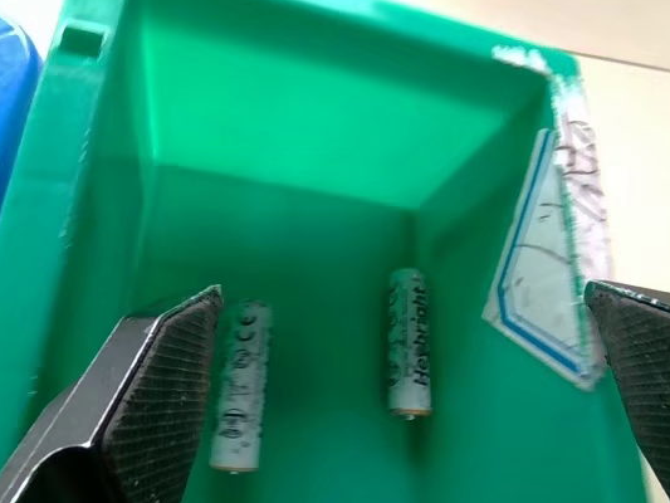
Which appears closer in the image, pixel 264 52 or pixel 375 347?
pixel 264 52

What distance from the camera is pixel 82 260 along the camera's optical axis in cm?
9.4

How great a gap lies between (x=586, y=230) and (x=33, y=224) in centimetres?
12.0

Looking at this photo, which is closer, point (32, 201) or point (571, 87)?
point (32, 201)

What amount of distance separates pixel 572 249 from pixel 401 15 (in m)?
0.073

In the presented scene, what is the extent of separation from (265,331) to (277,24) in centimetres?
8.9

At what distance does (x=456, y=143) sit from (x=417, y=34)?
0.156ft

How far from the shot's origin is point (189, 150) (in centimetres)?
17.1

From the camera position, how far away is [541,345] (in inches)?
4.98

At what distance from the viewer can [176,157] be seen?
17.5 cm

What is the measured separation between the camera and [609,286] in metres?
0.095

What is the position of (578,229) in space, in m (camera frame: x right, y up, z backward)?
(0.060, 0.005, -0.122)

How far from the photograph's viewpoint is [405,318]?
177mm

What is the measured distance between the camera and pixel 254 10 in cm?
12.0

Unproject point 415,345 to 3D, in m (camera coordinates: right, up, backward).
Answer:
(0.028, -0.033, -0.173)

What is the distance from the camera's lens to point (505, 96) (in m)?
0.145

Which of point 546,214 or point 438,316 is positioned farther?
point 438,316
